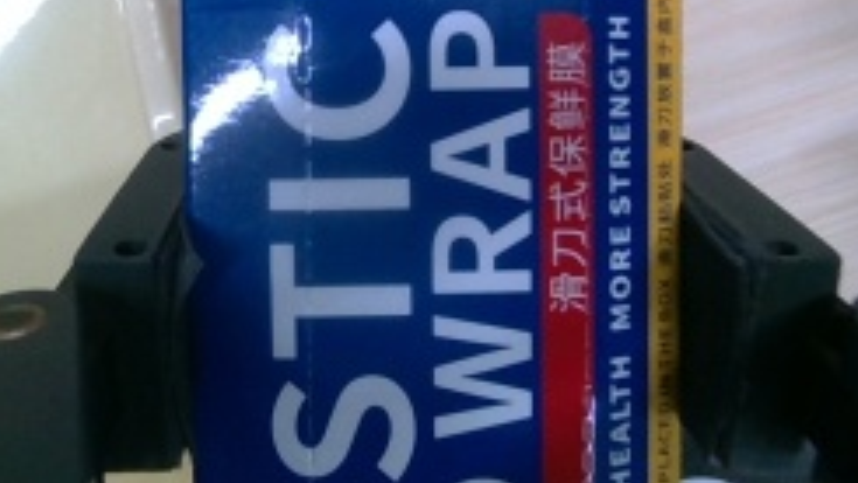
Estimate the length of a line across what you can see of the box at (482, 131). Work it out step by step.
Real size ≈ 5.3 cm
Edge pixels: (187, 131), (677, 131)
Size in the image = 677 - 187 = 490 px
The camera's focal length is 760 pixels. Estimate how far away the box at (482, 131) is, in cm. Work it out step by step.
Depth = focal length * real size / size in the image = 760 * 5.3 / 490 = 8.2 cm
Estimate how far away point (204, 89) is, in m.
0.08
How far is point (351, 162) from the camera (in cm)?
8.1
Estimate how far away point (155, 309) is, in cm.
7.2
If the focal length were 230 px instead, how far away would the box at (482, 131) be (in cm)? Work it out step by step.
Depth = focal length * real size / size in the image = 230 * 5.3 / 490 = 2.5 cm
